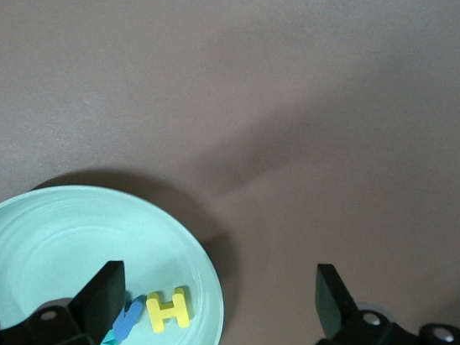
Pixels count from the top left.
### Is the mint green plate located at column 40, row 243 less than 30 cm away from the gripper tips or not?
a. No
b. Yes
b

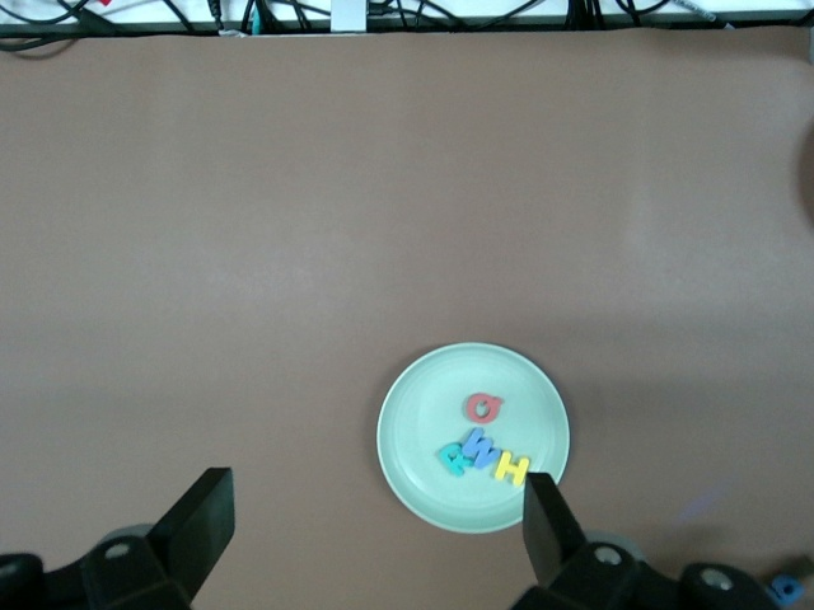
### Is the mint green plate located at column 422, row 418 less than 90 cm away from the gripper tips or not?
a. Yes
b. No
a

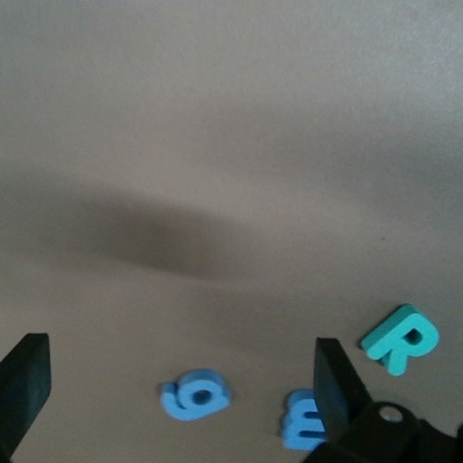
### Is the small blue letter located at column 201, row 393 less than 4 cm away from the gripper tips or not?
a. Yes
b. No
b

